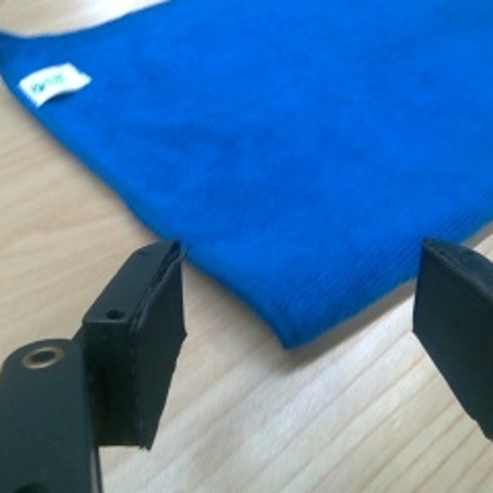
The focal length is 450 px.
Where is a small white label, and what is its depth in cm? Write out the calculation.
Location: (58, 79)
Edges: (26, 93), (77, 72)
Size in pixels = √((77 − 26)² + (93 − 72)²) = 55 px
Real size ≈ 3.1 cm
Depth = focal length × real size ÷ size in pixels = 450 × 3.1 ÷ 55 = 25.4 cm
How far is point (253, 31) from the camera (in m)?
0.282
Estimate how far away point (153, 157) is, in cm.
21.4
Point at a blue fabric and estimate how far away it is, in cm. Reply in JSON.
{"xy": [311, 132], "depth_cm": 22.2}
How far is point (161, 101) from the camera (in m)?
0.240
